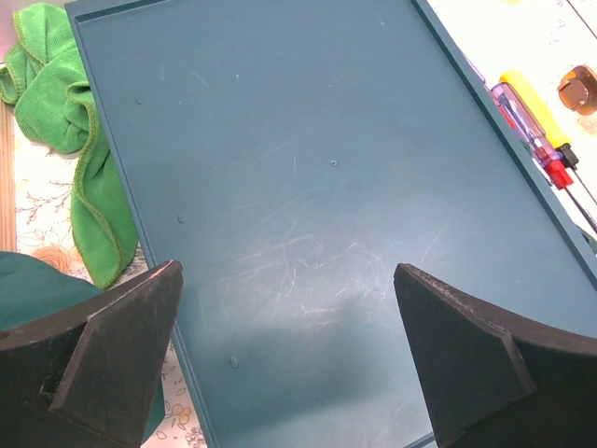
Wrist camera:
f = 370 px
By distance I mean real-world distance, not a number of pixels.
(1) Report the point-to-point distance between pixel (496, 203) and pixel (309, 67).
Solution: 5.6 in
(2) Does pixel (534, 196) sit beyond the 5 in mark from the camera?
Solution: Yes
(3) Tell me the distance from the viewpoint to pixel (519, 275).
Solution: 7.9 in
(4) Camera-to-pixel (16, 312) range?
Solution: 10.1 in
(5) What's the camera depth reading for pixel (496, 203)?
Solution: 8.4 in
(6) Camera distance of pixel (515, 180)?
Solution: 8.7 in
(7) distance camera pixel (367, 86)
Solution: 9.1 in
(8) distance camera pixel (309, 67)
Solution: 9.1 in
